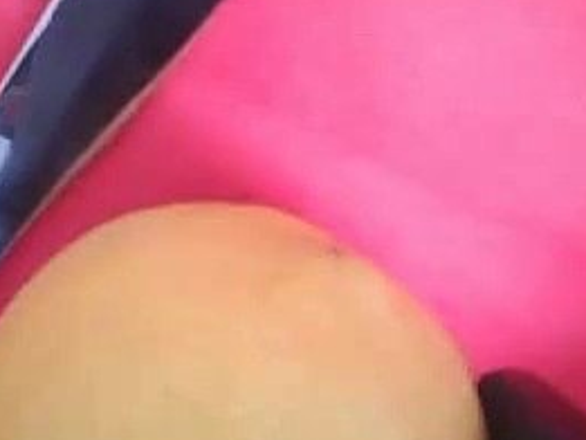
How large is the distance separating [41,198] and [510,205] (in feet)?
0.186

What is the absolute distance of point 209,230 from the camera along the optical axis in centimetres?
11.2

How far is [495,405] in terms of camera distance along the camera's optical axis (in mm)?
113

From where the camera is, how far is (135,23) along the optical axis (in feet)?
0.413

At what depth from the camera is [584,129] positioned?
12.9 cm

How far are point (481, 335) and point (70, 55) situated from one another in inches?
2.40

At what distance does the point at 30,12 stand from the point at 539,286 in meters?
0.069

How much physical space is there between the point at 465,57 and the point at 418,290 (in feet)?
0.099

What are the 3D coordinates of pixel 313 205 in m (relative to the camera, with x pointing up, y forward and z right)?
(0.002, 0.135, 0.002)

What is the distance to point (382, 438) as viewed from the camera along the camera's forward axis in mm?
102

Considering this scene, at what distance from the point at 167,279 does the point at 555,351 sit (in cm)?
5.8

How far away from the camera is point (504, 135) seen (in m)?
0.130

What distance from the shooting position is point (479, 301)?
139mm

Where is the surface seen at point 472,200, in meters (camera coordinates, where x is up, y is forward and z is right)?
(0.002, 0.133, 0.021)

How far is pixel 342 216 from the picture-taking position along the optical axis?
0.445 feet

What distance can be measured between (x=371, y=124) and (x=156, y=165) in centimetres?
2.7

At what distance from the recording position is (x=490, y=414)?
11.3cm

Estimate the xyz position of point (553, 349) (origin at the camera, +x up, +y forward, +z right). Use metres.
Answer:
(-0.016, 0.141, 0.032)
